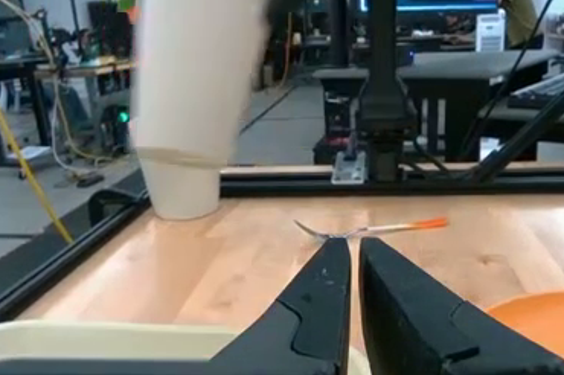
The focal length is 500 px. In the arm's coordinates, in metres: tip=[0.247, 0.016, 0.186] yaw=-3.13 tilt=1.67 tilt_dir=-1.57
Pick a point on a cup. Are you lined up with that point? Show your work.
Cup: at (195, 72)
Spot straight below the gripper: below the picture
Gap right in the picture ≈ -0.066 m
Gap up in the picture ≈ 0.166 m
Picture right, in the arm's axes = (cos(yaw), sin(yaw)) = (cos(-3.13), sin(-3.13)) = (-1.000, -0.012)
Picture up, in the arm's axes = (-sin(yaw), cos(yaw)) = (0.012, -1.000)
Move = gap right × picture right + gap up × picture up = -0.066 × (-1.000, -0.012) + 0.166 × (0.012, -1.000) = (0.068, -0.165) m
Target = tip + move = (0.247, 0.016) + (0.068, -0.165) = (0.315, -0.149) m
Distance to move = √(0.068² + (-0.165)²) = 0.178 m
Lined up (within 0.02 m)? 0.178 ≥ 0.02, so no
